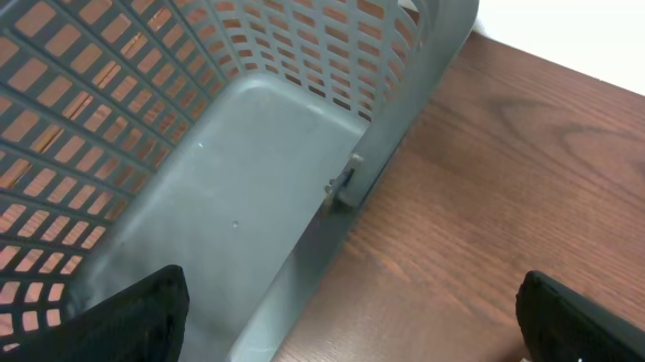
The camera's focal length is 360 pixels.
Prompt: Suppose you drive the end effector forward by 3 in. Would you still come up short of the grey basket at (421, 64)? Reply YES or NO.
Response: YES

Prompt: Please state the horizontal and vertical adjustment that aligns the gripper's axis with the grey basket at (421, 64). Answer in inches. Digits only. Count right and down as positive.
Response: [1.3, -1.5]

